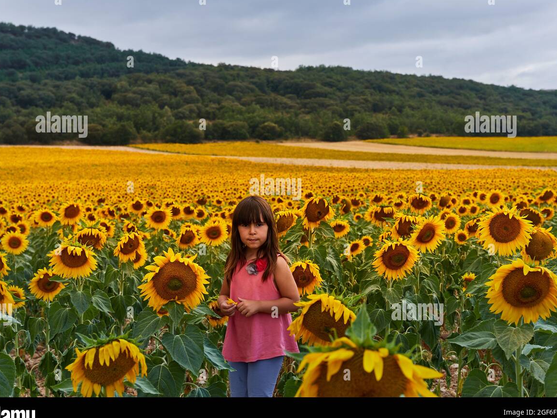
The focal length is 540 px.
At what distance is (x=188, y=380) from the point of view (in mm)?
4528

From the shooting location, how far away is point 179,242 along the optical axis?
19.0ft

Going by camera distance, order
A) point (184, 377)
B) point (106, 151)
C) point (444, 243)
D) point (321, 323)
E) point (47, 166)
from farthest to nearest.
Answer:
point (106, 151) → point (47, 166) → point (444, 243) → point (184, 377) → point (321, 323)

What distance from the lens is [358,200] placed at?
870cm

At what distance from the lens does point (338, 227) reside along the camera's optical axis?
20.5 ft

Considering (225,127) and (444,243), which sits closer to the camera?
(444,243)

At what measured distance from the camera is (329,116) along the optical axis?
2997 inches

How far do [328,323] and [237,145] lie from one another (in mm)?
58003

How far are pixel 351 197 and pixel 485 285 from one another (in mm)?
8596

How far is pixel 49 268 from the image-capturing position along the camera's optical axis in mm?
5778

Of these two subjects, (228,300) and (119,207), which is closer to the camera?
(228,300)

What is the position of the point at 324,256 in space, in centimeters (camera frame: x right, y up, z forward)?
(43, -45, 501)

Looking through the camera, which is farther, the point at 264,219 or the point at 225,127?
the point at 225,127

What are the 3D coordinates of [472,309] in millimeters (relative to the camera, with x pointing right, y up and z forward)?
(1871, -975, 5220)

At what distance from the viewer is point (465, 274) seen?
552 cm

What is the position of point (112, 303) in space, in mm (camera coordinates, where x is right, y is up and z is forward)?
(-1476, -836, 4779)

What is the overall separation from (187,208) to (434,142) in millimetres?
62838

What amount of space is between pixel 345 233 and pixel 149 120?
66.8 meters

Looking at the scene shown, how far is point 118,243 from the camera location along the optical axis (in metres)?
4.94

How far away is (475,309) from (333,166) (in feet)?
102

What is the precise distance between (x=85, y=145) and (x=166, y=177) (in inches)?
1613

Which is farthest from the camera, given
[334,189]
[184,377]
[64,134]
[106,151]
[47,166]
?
[64,134]

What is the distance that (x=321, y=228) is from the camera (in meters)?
5.27
